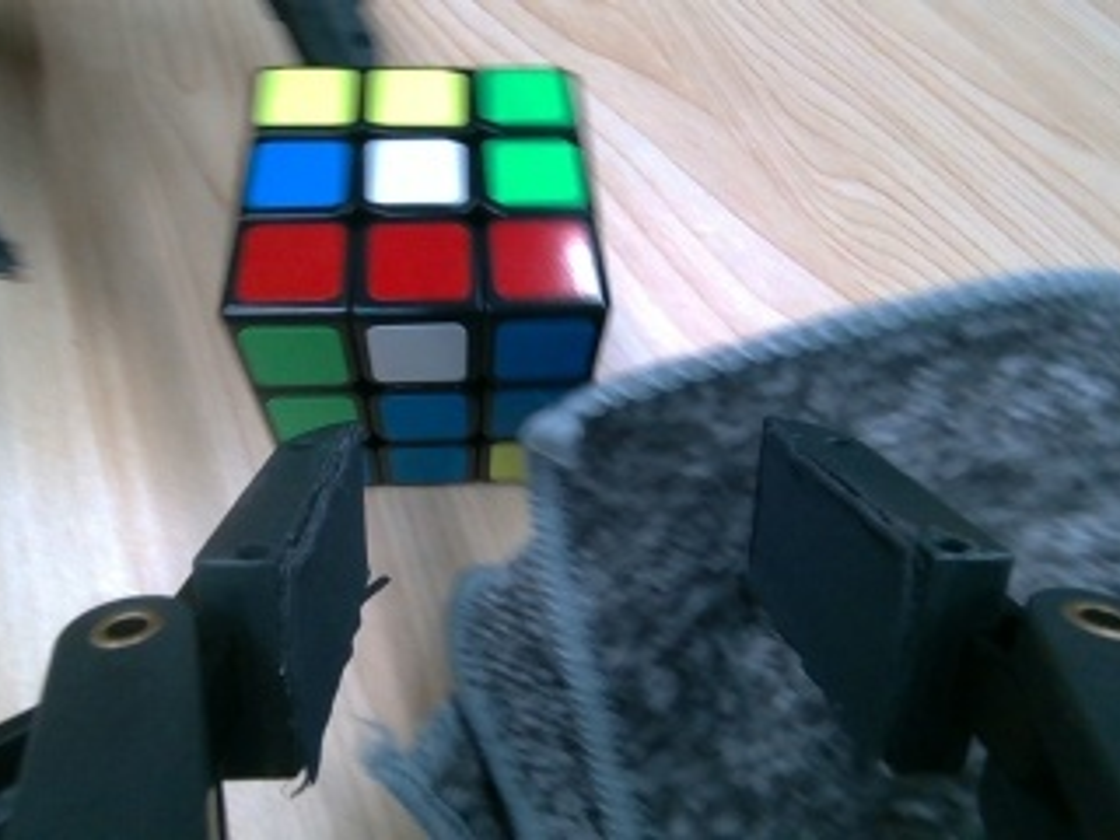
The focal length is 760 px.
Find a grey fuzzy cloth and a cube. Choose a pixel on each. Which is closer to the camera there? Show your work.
Grey fuzzy cloth: pixel (561, 736), depth: about 11.9 cm
Cube: pixel (418, 299), depth: about 9.9 cm
Compare the depths: 9.9 < 11.9
Closer: cube
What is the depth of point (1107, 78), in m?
0.234
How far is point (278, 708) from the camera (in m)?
0.067
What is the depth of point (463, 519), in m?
0.152
